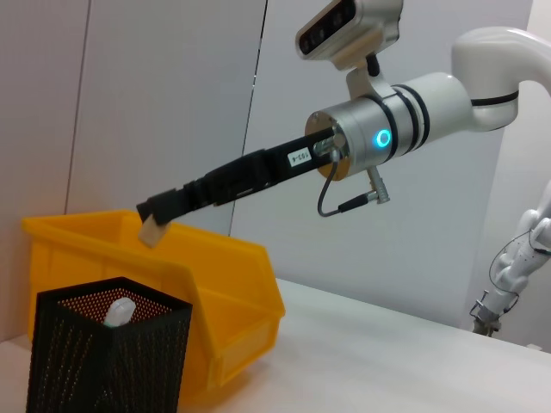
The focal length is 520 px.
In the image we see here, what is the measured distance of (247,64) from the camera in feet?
2.862

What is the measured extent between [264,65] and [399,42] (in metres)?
0.225

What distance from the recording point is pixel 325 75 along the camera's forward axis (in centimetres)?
87.1

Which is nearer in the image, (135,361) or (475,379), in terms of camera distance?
(135,361)

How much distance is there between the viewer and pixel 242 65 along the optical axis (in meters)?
0.855

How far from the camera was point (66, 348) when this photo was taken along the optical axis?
1.052 feet

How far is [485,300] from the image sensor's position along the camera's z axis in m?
2.086

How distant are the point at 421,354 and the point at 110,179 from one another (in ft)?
1.411

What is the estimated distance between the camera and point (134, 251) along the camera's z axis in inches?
17.21

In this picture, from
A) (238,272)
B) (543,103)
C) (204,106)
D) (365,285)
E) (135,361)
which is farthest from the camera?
(543,103)

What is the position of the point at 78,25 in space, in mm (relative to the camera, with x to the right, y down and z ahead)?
(-183, -177, 509)

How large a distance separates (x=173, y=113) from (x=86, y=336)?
0.432 meters

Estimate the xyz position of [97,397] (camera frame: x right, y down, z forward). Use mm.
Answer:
(-101, 111, 311)

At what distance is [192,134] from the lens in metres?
0.752

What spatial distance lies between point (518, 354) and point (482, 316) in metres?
1.467

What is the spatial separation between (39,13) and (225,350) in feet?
1.094

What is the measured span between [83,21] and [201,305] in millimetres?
306

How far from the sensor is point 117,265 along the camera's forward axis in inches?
17.51

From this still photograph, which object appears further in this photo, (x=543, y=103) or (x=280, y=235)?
(x=543, y=103)

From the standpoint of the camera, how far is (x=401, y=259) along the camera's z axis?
84.9cm

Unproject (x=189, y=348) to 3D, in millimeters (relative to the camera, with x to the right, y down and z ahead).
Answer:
(-63, 110, 413)

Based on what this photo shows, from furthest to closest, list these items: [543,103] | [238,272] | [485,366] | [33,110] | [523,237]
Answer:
[543,103] → [523,237] → [485,366] → [238,272] → [33,110]

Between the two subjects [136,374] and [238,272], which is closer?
[136,374]
